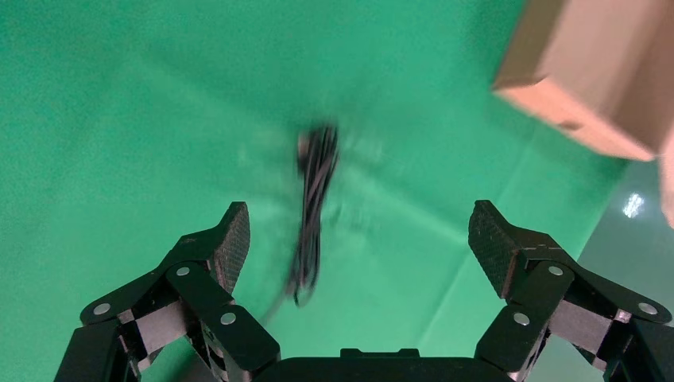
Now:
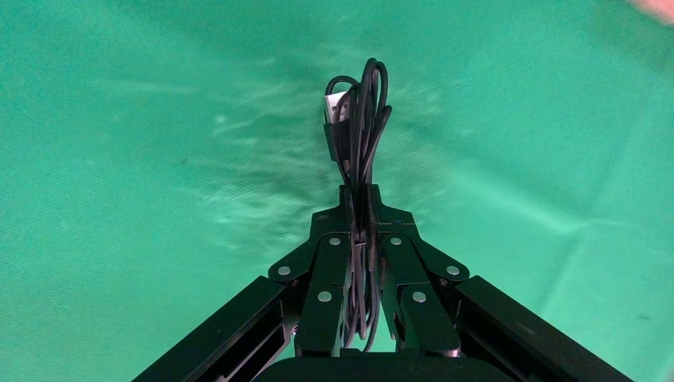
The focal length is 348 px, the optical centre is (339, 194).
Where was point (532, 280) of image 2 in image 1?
[440, 274]
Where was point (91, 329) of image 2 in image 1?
hidden
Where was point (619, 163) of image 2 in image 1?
[500, 199]
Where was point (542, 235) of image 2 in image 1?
[447, 243]
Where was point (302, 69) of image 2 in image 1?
[298, 126]
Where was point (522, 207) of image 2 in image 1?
[435, 223]
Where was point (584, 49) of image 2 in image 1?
[479, 124]
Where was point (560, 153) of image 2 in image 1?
[461, 189]
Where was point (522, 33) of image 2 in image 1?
[439, 112]
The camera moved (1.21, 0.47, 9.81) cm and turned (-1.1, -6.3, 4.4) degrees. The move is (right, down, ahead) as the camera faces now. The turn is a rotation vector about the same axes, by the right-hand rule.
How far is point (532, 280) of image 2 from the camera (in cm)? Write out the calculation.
In image 1: (440, 274)
Lens distortion: small
Without the rotation = (440, 274) rotated by (1.1, 6.3, -4.4) degrees = (488, 260)
Shift in x = 488 - 532 = -44 px
Pixels from centre = 488 - 339 = 149 px
Depth = (focal length × move right - pixels from centre × move ahead) / shift = (348 × 1.21 - 149 × 9.81) / (-44) = (421.08 - 1461.69) / (-44) = -1040.61 / (-44) = 23.7 cm
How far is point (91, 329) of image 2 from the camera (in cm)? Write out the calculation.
In image 1: hidden, so can't triangulate
Estimated depth ≈ 17.1 cm
